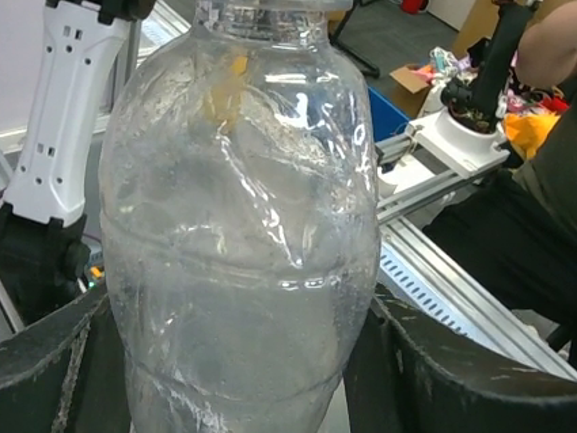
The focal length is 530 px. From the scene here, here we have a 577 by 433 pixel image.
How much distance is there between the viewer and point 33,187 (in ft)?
1.503

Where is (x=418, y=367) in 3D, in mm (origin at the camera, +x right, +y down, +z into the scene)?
(18, 21, 78)

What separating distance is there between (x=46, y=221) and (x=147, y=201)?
426 mm

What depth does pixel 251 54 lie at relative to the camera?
0.089m

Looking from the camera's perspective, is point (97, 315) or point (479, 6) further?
point (479, 6)

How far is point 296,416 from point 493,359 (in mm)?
39

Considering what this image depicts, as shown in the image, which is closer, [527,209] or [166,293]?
[166,293]

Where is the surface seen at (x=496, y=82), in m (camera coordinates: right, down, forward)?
(0.365, -0.238, 0.956)

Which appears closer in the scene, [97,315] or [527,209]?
[97,315]

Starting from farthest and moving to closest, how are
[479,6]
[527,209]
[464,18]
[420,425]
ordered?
1. [464,18]
2. [479,6]
3. [527,209]
4. [420,425]

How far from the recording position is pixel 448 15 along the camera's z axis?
3948 millimetres

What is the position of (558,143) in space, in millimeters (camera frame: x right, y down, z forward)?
(500, -137, 1016)

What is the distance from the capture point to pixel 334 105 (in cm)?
9.2

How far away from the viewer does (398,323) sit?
0.313ft

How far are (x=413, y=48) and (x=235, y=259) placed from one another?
368.4cm

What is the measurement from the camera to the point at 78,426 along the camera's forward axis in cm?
8.0

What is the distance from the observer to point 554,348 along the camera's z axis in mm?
1083

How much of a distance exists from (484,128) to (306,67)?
0.968 meters

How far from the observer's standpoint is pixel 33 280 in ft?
1.633

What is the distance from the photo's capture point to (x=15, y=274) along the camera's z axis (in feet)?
1.605

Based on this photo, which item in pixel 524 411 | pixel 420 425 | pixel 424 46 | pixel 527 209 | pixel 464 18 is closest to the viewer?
pixel 524 411

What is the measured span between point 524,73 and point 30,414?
1.009m

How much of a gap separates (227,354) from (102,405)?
0.024 metres
